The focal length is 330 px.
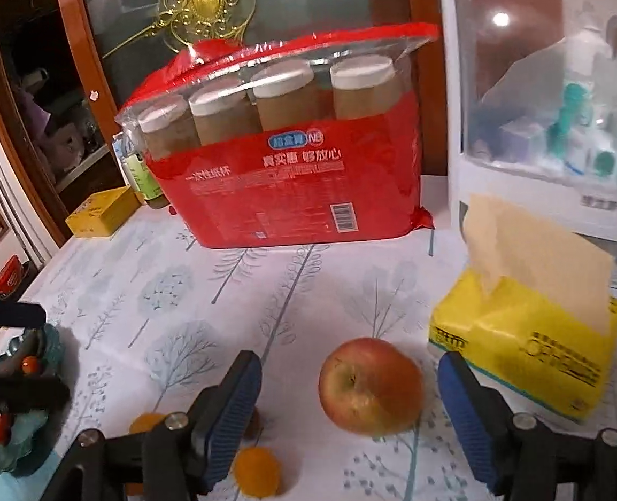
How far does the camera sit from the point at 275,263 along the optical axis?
0.361 meters

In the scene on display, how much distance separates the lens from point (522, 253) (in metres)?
0.179

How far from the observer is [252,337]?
29.0 cm

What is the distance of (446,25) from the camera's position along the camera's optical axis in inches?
6.87

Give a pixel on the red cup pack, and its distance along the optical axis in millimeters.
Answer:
(290,185), 306 millimeters

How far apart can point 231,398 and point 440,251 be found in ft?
0.900

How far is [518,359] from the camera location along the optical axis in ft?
0.528

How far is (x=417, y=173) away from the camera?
1.001 ft

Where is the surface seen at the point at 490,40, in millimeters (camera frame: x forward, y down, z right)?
(194, -175, 138)

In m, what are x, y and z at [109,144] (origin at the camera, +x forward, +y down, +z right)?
(0.661, -0.261, -0.491)

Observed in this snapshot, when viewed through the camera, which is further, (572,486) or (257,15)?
(257,15)

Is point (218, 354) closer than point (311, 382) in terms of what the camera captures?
No

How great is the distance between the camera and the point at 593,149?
0.164 m

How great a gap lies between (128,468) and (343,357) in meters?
0.149

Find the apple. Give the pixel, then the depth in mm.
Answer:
(371, 394), 168 mm

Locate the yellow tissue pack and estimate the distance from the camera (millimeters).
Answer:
(530,346), 157 millimeters

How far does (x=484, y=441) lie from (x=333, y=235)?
0.294m

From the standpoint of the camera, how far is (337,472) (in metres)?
0.181

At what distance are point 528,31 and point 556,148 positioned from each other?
115mm

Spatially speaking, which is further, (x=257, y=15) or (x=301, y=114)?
(x=257, y=15)
